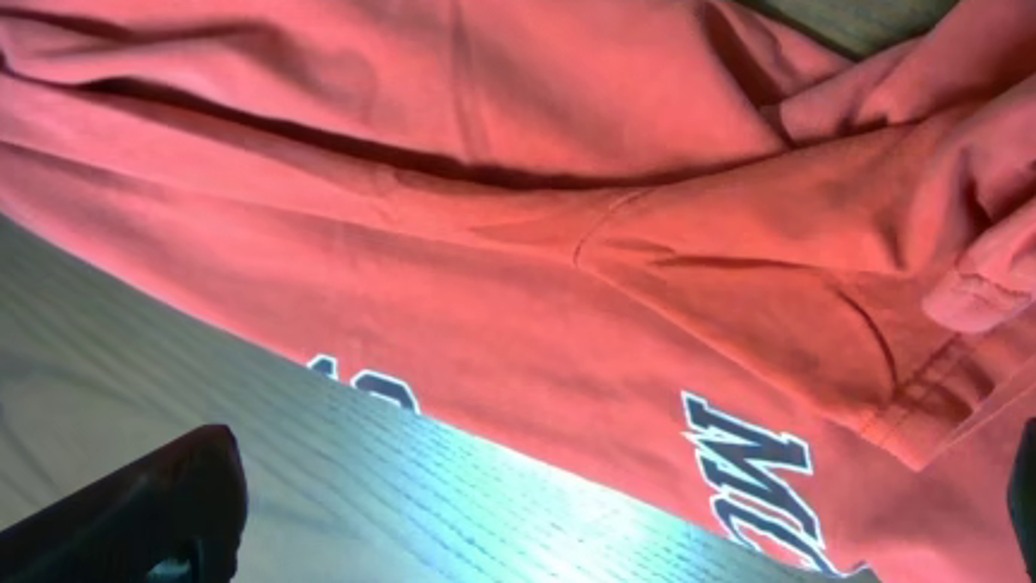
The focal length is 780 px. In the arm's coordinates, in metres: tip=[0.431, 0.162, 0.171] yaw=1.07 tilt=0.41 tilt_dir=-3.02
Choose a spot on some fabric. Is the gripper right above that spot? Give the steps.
Fabric: pixel (732, 262)
Going straight down, the gripper lands at: (746, 262)
Offset right in the image ≈ -0.005 m
Offset up in the image ≈ -0.002 m
Image right, in the arm's axes = (cos(yaw), sin(yaw)) = (cos(1.07), sin(1.07)) = (0.480, 0.877)
Image up, in the arm's axes = (-sin(yaw), cos(yaw)) = (-0.877, 0.480)
Move = offset right × image right + offset up × image up = -0.005 × (0.480, 0.877) + (-0.002) × (-0.877, 0.480) = (-0.001, -0.005) m
New position = tip + move = (0.431, 0.162) + (-0.001, -0.005) = (0.430, 0.157) m
Distance to move = √((-0.001)² + (-0.005)²) = 0.005 m
Lined up (within 0.02 m)? 0.005 < 0.02, so yes
